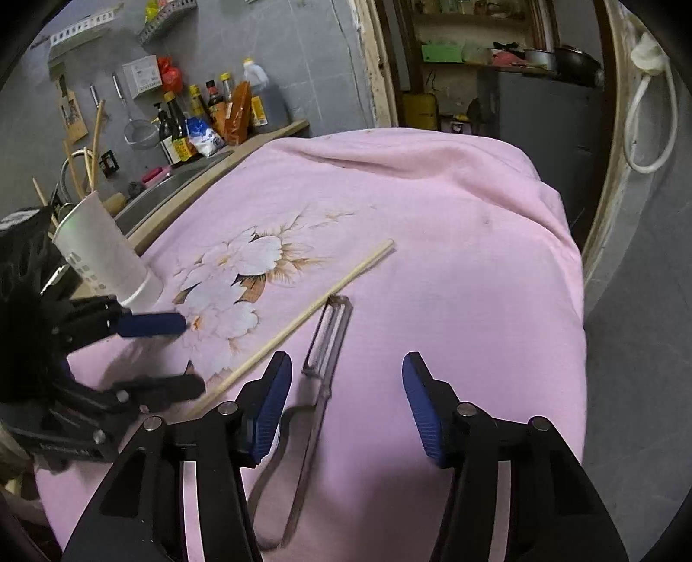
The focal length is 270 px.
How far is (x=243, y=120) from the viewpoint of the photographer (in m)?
0.609

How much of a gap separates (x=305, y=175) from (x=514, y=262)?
26.6 cm

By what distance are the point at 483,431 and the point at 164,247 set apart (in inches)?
14.72

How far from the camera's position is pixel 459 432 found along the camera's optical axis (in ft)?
0.222

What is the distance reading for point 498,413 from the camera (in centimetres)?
9.7

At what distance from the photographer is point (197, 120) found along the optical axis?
637 mm

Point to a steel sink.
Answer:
[173,186]

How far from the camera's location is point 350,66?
51.9 centimetres

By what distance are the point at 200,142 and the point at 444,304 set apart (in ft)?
2.742

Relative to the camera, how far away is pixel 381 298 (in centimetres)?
16.6

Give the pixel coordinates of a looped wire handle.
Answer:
[324,346]

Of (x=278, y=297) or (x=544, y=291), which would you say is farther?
(x=278, y=297)

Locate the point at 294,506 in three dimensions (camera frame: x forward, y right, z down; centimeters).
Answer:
(8.9, -2.2, 9.9)

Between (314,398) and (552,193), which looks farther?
(552,193)

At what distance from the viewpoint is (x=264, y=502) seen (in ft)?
0.303

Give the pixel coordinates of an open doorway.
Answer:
[475,65]

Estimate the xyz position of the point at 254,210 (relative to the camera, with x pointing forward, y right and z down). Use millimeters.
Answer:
(289, -103, -91)

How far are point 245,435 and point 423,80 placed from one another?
6.653 feet

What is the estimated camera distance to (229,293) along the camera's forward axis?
201mm

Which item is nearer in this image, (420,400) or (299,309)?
(420,400)
